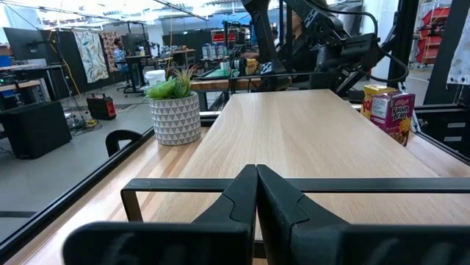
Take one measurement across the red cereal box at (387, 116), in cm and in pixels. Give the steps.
Actual size ~ 8.4 cm
Edge pixels: (371, 114), (411, 120)
Apparent size = sqrt((411 - 371)**2 + (120 - 114)**2) = 40 px
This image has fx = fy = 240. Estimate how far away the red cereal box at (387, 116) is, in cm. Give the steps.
Distance = focal length * actual size / apparent size = 240 * 8.4 / 40 = 50.4 cm
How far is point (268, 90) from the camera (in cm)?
71.9
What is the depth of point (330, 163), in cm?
19.9
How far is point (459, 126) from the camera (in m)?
0.70
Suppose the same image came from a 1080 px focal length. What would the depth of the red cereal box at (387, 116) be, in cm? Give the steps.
Distance = focal length * actual size / apparent size = 1080 * 8.4 / 40 = 226.8 cm
